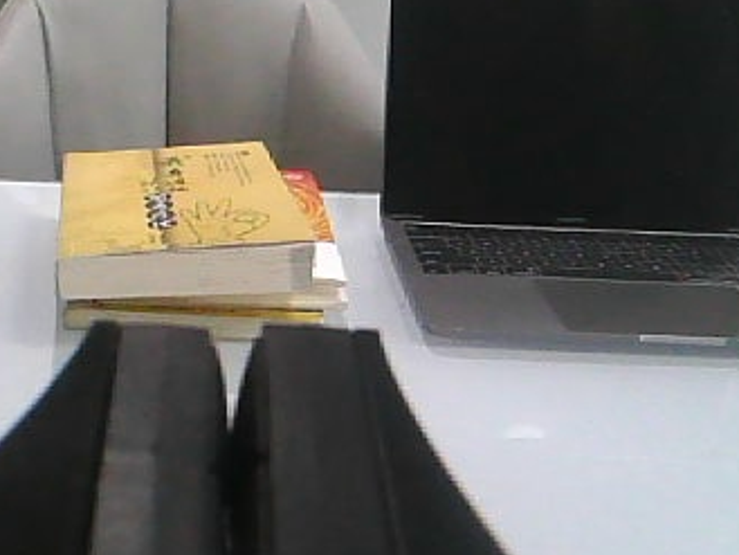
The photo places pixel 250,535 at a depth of 86 mm.
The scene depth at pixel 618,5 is 869 mm.
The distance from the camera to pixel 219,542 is 87 mm.
